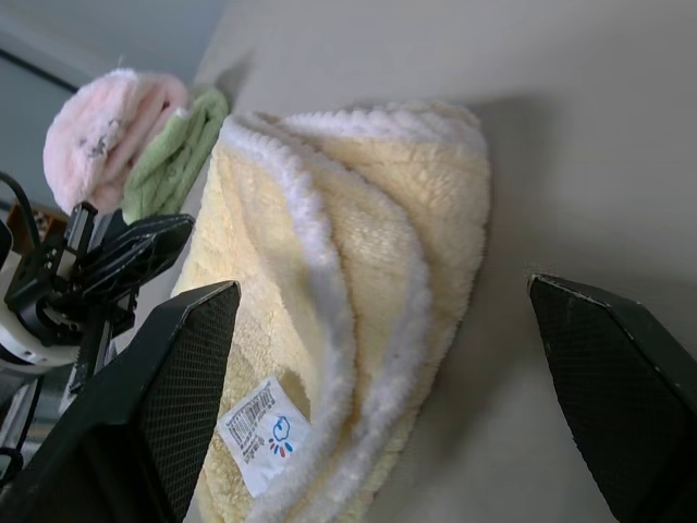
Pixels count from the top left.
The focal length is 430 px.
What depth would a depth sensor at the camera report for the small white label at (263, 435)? Around 13.9 centimetres
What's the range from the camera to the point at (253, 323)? Around 15.6 centimetres
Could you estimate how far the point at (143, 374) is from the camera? Around 6.1 centimetres
